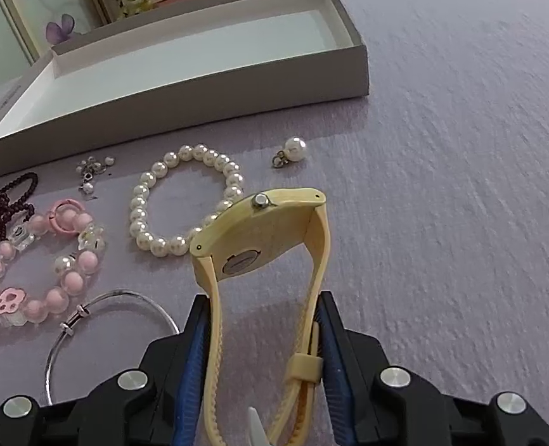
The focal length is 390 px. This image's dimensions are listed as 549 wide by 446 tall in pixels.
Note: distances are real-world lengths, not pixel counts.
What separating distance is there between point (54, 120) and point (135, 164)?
0.071 meters

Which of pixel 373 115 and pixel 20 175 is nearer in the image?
pixel 373 115

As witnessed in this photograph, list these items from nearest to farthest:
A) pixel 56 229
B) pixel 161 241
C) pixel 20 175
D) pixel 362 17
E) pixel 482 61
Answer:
pixel 161 241
pixel 56 229
pixel 482 61
pixel 20 175
pixel 362 17

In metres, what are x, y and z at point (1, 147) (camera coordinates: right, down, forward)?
(-0.211, -0.056, 0.246)

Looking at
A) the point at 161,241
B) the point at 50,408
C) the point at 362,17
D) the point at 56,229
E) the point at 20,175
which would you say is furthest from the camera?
the point at 362,17

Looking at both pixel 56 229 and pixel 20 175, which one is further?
pixel 20 175

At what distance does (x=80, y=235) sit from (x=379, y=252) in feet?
0.491

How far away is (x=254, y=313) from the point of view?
0.151m

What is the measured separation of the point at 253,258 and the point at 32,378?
0.122 meters

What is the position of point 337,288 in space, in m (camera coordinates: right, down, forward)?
(0.025, 0.026, 0.150)

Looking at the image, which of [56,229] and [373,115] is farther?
[373,115]

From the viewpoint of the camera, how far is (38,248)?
20.1 cm

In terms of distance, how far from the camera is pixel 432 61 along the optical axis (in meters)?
0.247

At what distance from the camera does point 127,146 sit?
24.8 centimetres

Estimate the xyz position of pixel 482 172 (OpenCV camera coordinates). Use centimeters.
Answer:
(10.2, -2.4, 17.3)

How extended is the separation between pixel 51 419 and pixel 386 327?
0.112 m

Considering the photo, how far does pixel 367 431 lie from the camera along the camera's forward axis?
0.066 m

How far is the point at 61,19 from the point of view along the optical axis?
1505 millimetres

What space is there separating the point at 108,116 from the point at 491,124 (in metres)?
0.236

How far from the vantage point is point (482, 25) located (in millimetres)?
278

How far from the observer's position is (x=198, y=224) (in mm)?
187

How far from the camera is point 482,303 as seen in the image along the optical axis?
0.132 meters

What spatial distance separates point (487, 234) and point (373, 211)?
5.2 cm
